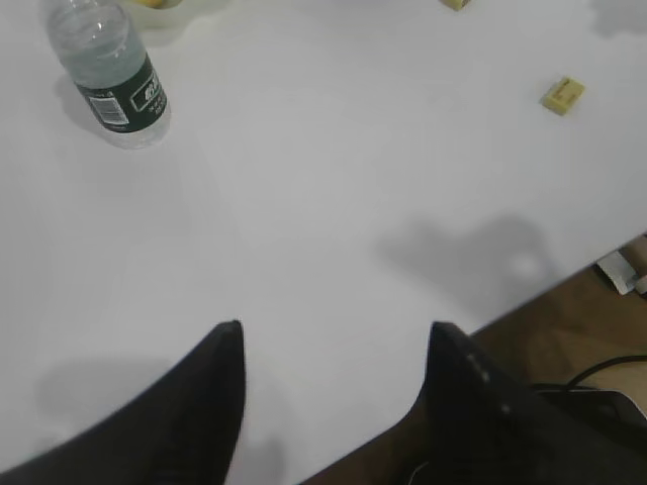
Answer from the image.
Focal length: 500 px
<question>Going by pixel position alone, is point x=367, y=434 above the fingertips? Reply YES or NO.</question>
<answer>NO.</answer>
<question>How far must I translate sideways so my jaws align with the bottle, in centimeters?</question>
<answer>Should be 16.0 centimeters to the left.</answer>
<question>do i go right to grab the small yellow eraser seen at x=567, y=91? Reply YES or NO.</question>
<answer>YES</answer>
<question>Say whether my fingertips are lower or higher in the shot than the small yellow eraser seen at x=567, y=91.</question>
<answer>In the shot, the fingertips appear lower than the small yellow eraser seen at x=567, y=91.</answer>
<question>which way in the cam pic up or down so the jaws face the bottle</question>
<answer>Direction: up.</answer>
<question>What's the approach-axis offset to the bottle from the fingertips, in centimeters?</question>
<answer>Around 26.4 centimeters to go.</answer>
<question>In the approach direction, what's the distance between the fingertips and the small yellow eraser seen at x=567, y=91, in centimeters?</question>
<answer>It's 35.4 centimeters.</answer>
